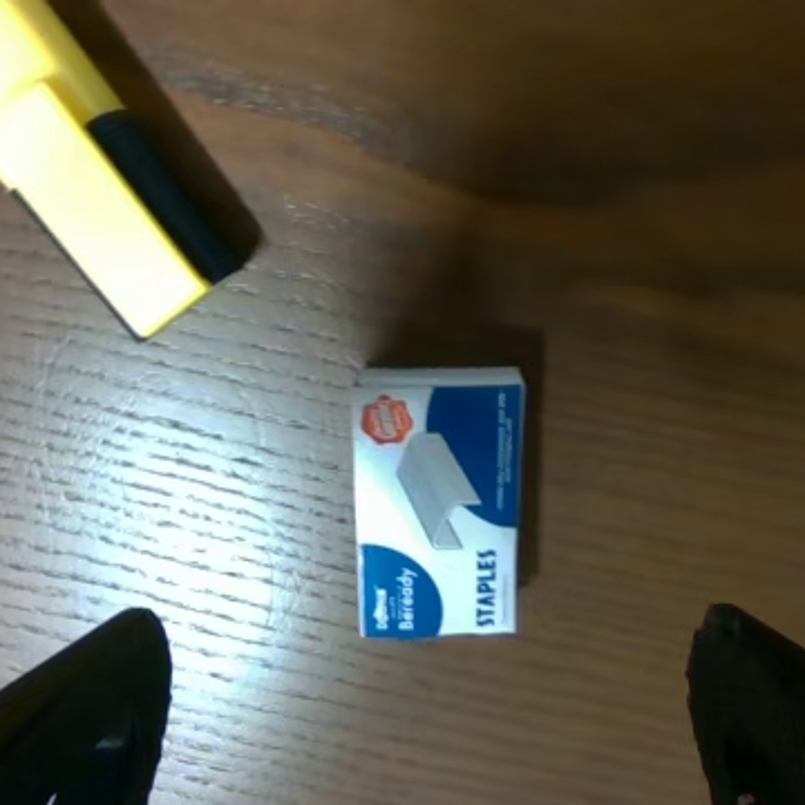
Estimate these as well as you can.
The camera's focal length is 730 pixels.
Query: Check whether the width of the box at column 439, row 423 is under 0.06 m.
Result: Yes
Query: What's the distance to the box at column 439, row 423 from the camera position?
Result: 12.9 cm from the camera.
